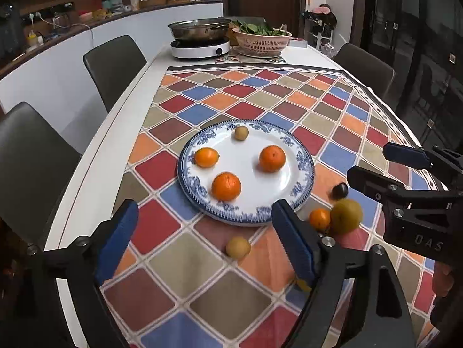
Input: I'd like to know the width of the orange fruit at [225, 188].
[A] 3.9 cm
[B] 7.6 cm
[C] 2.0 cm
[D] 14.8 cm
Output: A
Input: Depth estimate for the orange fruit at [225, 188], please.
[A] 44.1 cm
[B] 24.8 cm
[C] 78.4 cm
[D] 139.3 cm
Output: B
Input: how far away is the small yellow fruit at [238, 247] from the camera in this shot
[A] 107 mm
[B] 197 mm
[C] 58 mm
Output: B
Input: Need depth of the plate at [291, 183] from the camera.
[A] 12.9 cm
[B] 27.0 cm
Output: B
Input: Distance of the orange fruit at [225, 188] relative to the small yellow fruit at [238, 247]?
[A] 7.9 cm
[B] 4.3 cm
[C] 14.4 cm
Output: A
